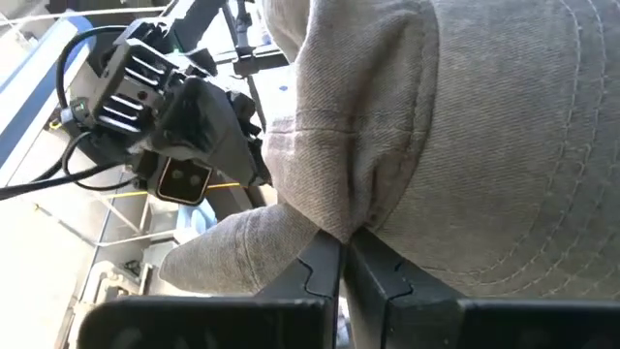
Comparing how far the surface at <372, 277> and the grey hat at <465, 136> are from the camera, the nearer is the surface at <372, 277>.
In this image, the depth of the surface at <173, 67> is roughly 21.0 cm.
Of the surface at <560, 41> and the surface at <92, 266>, the one with the larger depth is the surface at <92, 266>.
The surface at <432, 229> is at a depth of 10.3 cm.
Along the camera's viewing axis, the surface at <370, 179> is 9.4 cm out.
